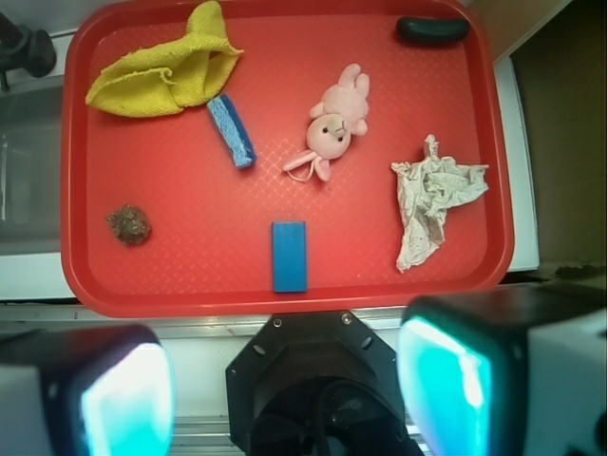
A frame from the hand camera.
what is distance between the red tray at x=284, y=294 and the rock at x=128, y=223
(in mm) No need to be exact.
150

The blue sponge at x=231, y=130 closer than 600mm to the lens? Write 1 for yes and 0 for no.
1

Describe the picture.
A robot gripper is above a red tray holding a yellow cloth, a blue sponge, a blue block, a pink stuffed toy, crumpled paper, a brown lump and a dark oblong object.

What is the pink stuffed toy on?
The pink stuffed toy is on the red tray.

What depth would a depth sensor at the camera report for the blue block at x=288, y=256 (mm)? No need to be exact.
268

